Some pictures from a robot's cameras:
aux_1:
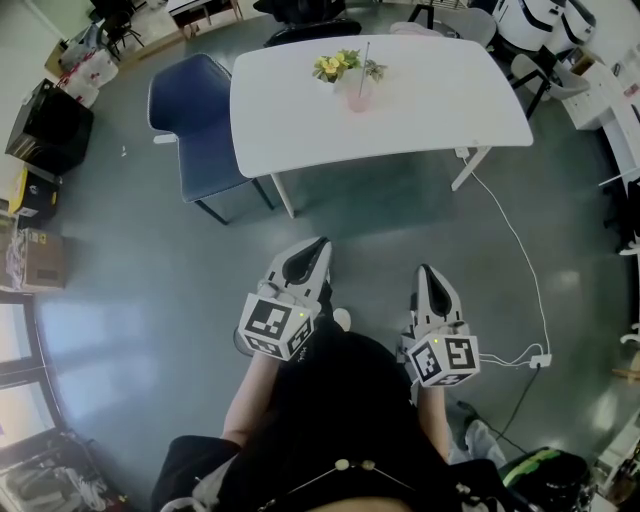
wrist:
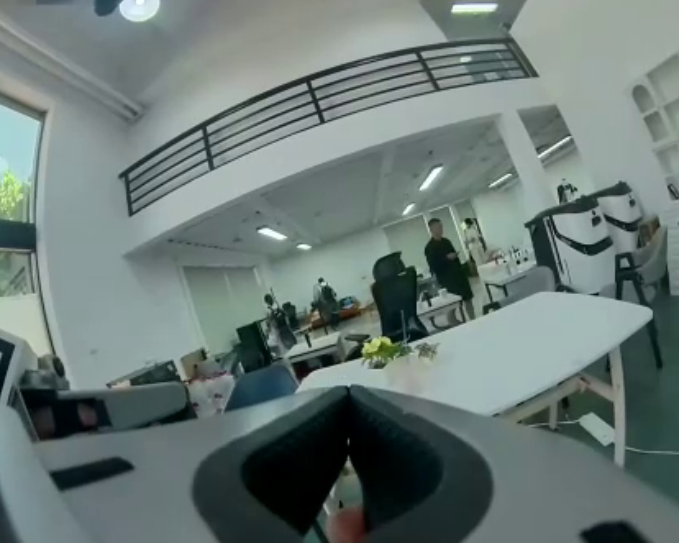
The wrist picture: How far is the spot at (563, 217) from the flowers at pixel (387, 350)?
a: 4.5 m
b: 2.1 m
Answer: b
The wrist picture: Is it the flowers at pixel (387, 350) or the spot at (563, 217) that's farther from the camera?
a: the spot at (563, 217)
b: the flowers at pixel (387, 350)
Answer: a
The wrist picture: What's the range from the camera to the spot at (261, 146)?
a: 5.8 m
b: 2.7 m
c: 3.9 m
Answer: b
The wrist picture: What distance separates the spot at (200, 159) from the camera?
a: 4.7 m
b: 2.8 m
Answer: b
